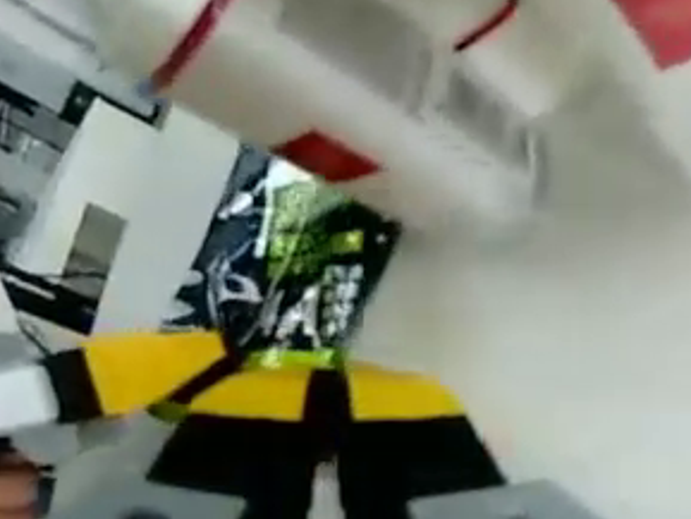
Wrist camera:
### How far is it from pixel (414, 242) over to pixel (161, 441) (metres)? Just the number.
0.156

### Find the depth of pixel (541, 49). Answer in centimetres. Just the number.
9.2

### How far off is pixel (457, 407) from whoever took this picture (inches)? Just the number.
3.7

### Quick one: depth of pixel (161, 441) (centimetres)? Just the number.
21.0

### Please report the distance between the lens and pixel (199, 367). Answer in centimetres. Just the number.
16.2

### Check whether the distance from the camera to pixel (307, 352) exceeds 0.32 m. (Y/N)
N

